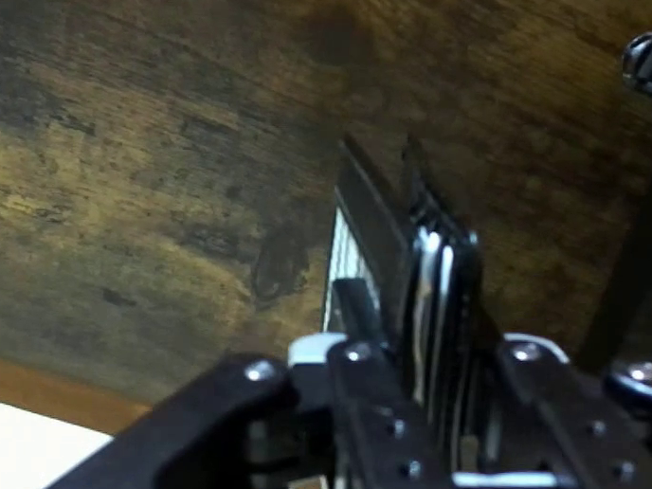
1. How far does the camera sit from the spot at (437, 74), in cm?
32.1
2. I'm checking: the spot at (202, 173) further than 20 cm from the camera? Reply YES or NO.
YES
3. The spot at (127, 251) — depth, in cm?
34.8
